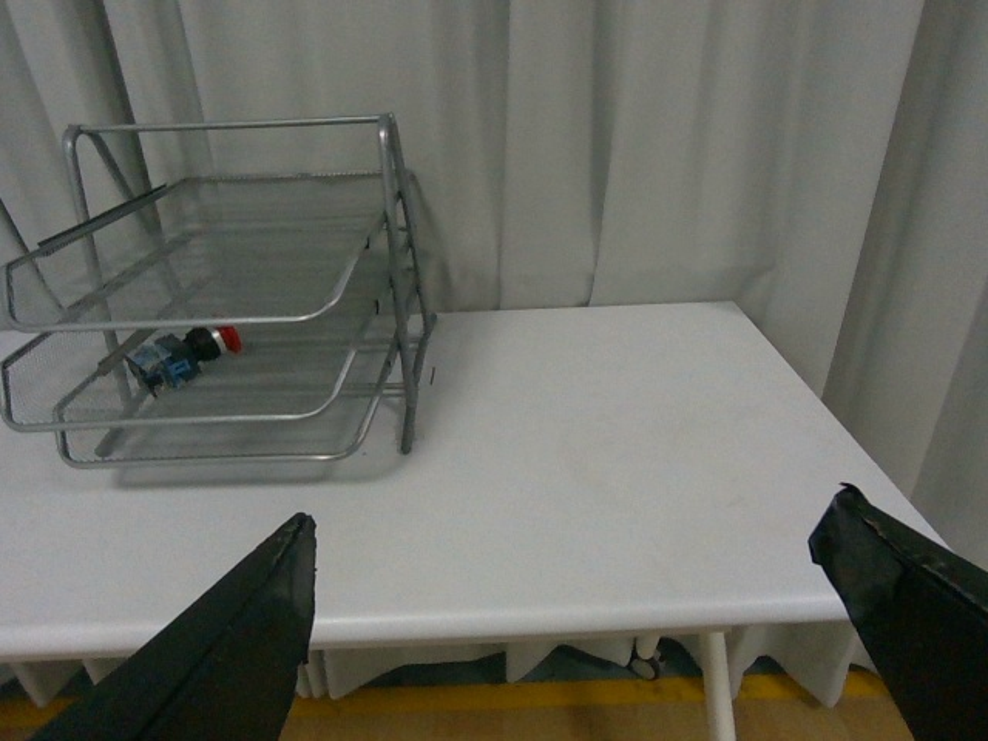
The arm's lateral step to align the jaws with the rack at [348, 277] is 11.5 cm to the left.
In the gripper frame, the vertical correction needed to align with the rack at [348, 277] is 8.9 cm down.
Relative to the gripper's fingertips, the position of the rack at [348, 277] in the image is higher.
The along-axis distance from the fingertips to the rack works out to 34.4 cm.
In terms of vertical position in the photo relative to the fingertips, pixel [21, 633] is further down.
